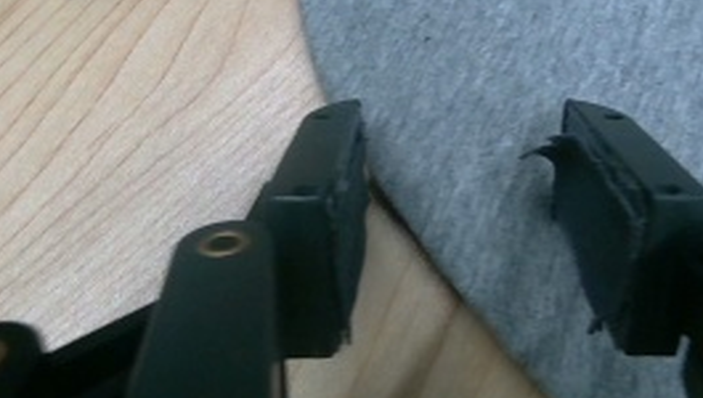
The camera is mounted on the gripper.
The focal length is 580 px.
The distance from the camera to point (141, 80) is 12.3 cm.
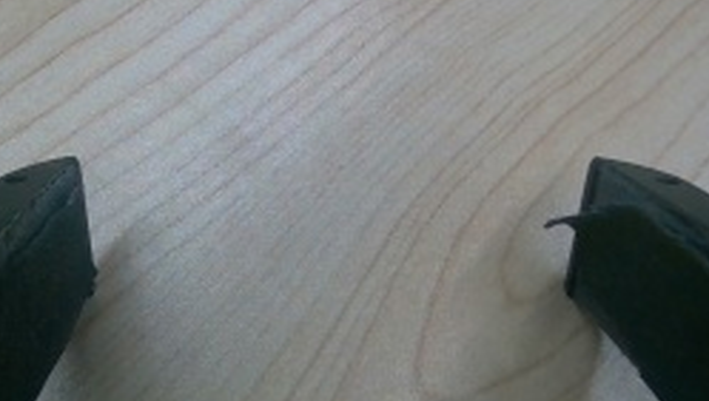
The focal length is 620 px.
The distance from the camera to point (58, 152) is 10.8 cm.
